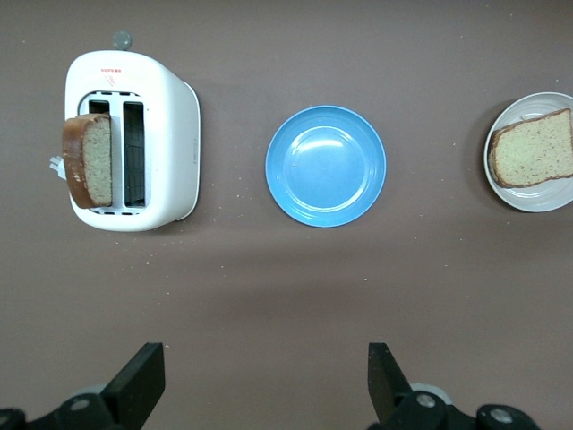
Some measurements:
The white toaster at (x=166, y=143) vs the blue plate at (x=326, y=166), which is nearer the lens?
The white toaster
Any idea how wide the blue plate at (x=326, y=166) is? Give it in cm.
Around 19.9 cm
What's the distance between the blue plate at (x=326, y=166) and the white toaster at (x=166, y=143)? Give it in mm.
Around 267 mm
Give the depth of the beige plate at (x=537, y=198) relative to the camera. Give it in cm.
Around 60.0 cm
